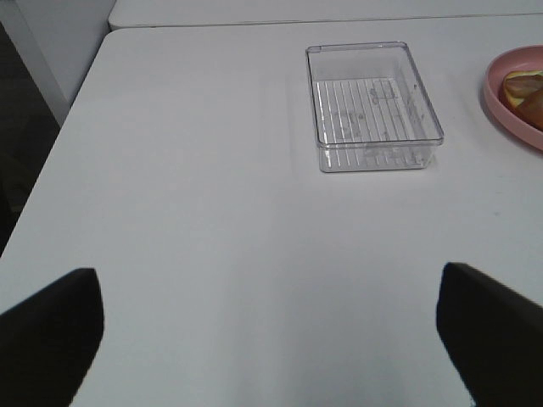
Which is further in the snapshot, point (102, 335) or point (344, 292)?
point (344, 292)

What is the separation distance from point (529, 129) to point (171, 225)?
1.339ft

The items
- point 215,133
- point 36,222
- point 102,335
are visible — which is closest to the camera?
point 102,335

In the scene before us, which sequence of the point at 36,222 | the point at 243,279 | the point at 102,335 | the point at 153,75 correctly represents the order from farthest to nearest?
the point at 153,75
the point at 36,222
the point at 243,279
the point at 102,335

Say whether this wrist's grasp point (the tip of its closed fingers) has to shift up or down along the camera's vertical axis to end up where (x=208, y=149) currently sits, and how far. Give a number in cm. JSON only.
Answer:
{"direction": "up", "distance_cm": 7.5}

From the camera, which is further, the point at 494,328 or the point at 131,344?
the point at 131,344

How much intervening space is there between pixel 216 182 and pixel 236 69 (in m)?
0.219

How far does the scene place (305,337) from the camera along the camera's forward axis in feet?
1.174

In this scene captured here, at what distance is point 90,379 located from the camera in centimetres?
34.3

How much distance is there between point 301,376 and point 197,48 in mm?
505

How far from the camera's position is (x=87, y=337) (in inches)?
4.38

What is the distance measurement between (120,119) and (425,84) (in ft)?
1.362

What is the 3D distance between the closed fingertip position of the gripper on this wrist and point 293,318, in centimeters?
26.3

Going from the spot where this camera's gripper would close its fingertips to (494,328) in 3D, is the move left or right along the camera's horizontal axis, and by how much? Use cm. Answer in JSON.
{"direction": "right", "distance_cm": 5.1}

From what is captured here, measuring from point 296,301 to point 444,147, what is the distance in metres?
0.265

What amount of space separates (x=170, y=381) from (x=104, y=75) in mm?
456

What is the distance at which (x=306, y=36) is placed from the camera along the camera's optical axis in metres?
0.669

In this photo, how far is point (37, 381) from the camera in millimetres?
90

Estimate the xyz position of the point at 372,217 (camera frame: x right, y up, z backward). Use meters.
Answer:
(0.108, -0.034, -0.438)

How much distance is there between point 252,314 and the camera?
37.3cm

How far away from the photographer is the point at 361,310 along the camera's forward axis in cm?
37.1

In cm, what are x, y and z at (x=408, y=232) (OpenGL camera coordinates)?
(14.0, -4.8, -42.4)

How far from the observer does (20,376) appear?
8.3 centimetres

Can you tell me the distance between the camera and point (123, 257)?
16.42 inches

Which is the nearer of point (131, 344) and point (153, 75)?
point (131, 344)

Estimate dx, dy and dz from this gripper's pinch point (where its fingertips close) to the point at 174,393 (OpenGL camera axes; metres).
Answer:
(-0.075, -0.133, -0.212)

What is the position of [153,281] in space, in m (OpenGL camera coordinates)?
(-0.111, -0.091, -0.399)
